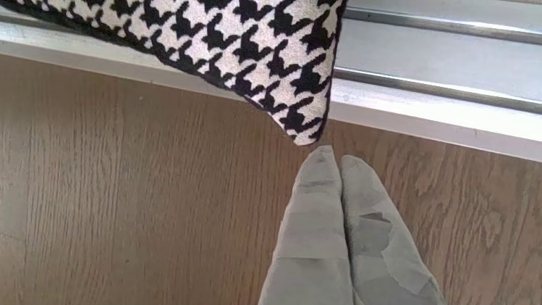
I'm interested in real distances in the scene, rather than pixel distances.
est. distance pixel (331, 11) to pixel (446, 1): 5.1 inches
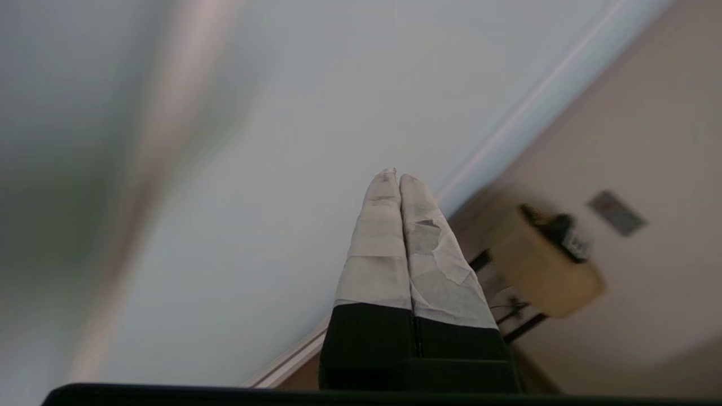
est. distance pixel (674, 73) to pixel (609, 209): 18.6 inches
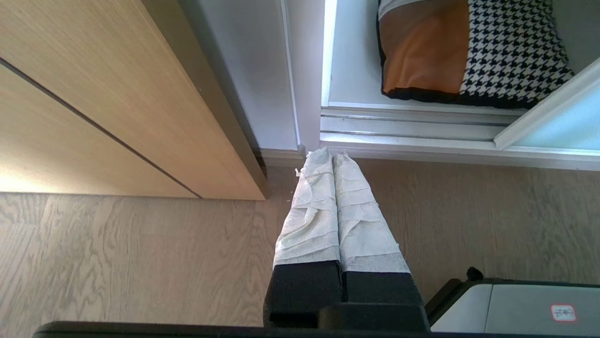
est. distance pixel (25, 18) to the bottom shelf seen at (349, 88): 24.2 inches
